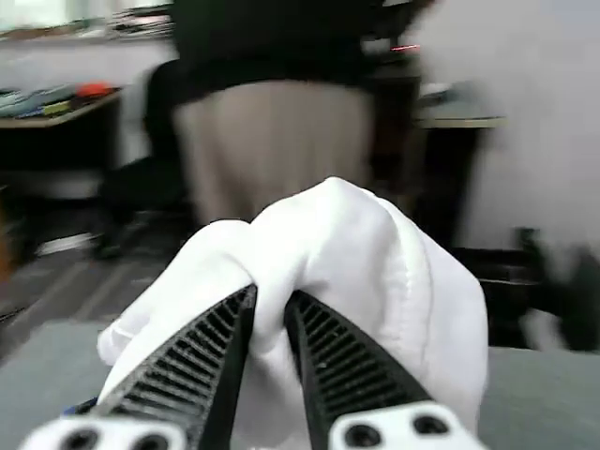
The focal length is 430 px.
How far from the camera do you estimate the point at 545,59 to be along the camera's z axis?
1412 mm

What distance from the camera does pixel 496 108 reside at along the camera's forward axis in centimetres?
151.5

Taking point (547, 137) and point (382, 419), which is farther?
point (547, 137)

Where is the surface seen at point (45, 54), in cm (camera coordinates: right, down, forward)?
(-113.2, -77.4, 200.5)

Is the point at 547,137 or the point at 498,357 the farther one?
the point at 547,137

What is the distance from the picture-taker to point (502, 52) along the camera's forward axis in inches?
56.41

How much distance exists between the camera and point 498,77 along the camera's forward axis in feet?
4.817

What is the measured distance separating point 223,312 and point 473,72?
5.262 ft

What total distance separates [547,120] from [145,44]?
1.632m

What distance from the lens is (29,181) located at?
2263 millimetres

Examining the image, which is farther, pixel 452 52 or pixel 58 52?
pixel 58 52

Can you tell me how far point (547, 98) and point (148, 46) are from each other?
1.596m

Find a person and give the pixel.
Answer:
(273, 122)

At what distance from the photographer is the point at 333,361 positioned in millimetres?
95

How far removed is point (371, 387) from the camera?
87mm

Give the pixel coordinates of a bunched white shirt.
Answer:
(375, 281)

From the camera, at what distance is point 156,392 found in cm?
8.8

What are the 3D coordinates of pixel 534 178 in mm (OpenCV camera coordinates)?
(924, -155, 1603)

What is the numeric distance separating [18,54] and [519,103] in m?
2.177
